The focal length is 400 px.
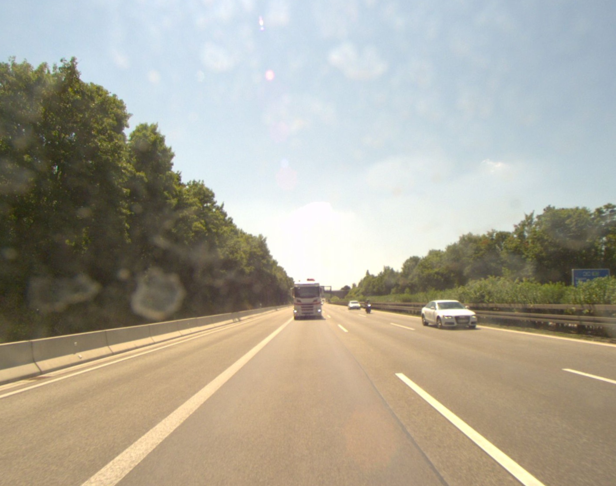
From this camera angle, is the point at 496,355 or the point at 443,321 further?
the point at 443,321

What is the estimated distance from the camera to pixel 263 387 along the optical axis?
7638 mm

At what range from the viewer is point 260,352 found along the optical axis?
13.1 metres

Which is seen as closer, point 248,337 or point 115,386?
point 115,386

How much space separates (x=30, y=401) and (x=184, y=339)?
12236 millimetres

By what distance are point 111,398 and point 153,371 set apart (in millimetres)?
2853

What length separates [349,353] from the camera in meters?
12.3

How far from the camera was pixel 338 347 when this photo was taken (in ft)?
44.9

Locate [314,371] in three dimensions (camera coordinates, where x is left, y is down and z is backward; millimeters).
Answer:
(-150, 3081, -9236)

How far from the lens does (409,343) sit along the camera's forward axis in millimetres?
14502

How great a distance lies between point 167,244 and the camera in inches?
1145

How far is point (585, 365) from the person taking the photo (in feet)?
29.8

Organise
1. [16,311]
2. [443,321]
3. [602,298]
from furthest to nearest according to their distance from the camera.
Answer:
[443,321] > [16,311] > [602,298]

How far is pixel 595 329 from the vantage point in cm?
1319

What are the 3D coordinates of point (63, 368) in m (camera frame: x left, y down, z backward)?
(6.40, 3.29, -10.14)

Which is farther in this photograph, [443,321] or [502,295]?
[443,321]

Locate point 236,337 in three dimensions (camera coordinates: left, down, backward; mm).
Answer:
(3509, 4664, -19130)

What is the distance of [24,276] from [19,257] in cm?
75

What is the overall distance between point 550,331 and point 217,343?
46.1 ft

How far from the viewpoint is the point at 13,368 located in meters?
8.62

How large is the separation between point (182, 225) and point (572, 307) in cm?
2641

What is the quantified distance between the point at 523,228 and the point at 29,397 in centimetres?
6887

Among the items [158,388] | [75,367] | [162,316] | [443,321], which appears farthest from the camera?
[162,316]
